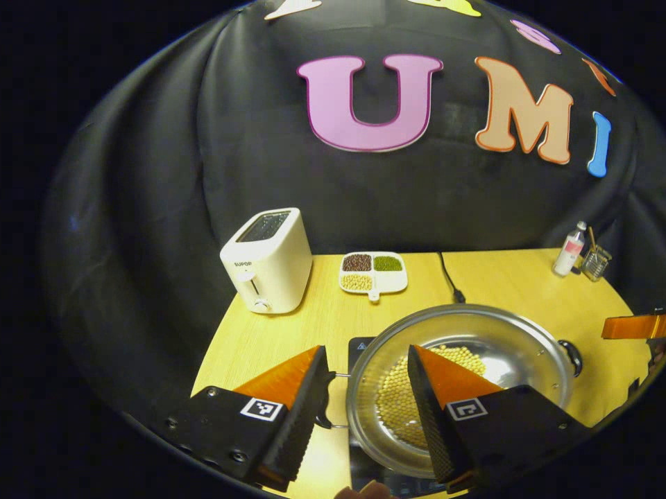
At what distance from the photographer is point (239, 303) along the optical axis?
446 millimetres

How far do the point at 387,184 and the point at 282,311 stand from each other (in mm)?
385

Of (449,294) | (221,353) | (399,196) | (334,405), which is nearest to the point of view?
(334,405)

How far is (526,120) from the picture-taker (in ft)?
0.932

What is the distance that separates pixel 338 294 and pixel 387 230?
0.226 metres

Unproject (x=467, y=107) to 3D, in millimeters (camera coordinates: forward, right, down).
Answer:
(325, 279, -367)

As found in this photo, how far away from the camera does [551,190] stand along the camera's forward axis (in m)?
0.377

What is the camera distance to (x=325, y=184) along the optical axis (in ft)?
1.656

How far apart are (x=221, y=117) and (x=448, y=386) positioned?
676 millimetres

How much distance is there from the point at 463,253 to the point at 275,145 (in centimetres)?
59.6

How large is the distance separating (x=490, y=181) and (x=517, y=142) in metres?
0.145

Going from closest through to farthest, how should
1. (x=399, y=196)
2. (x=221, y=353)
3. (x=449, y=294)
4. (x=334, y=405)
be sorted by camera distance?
(x=334, y=405), (x=221, y=353), (x=449, y=294), (x=399, y=196)

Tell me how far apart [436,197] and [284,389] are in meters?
0.526

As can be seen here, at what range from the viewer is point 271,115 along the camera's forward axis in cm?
42.0

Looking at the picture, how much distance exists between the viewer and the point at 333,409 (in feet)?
0.773

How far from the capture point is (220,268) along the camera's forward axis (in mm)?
606

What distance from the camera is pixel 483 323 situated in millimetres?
226

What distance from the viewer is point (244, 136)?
45.2cm

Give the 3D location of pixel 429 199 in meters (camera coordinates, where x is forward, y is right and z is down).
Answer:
(0.485, 0.229, -0.138)

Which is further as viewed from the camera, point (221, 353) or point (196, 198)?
point (196, 198)

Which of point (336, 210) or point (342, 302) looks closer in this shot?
point (342, 302)

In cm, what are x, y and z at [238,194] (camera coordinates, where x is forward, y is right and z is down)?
(54.2, -25.6, -16.5)

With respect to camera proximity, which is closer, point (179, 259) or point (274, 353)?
point (274, 353)
